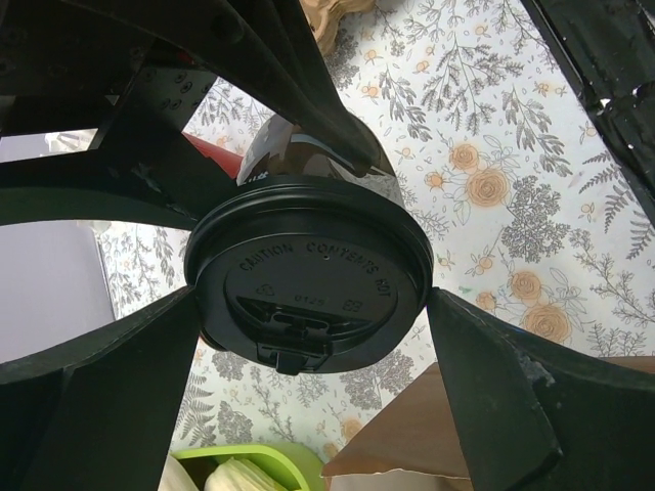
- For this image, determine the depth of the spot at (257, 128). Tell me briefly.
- That's 22.0 inches.
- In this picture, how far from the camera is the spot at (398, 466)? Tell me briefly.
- Estimated at 6.4 inches.
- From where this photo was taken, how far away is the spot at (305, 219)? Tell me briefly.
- I'd estimate 4.5 inches.
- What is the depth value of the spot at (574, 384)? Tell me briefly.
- Approximately 2.6 inches.
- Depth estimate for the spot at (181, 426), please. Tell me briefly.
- Somewhere near 23.0 inches.
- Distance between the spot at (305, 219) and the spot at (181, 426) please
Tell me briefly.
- That's roughly 22.7 inches.
